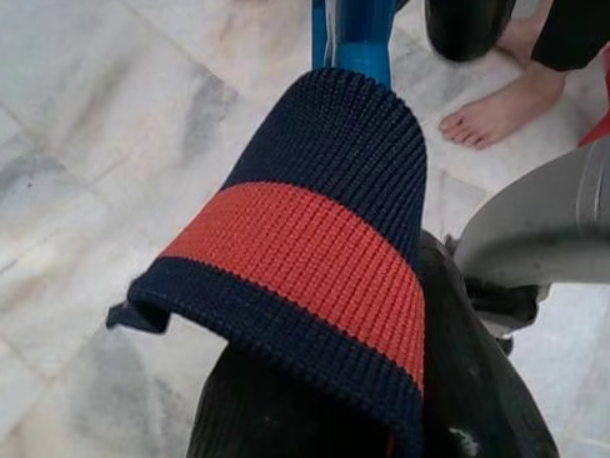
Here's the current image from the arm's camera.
The 3D distance between the surface at 461,109 and the navy garment near 318,249 comes to 96.5 cm.
The 3D distance between the surface at 461,122 and the surface at 50,368 comes to 83.1 cm.
The 3D distance between the surface at 578,393 and the surface at 484,48 comes to 86.4 cm.
The 3D distance between the surface at 19,157 and the surface at 475,95 comes to 87.4 cm.
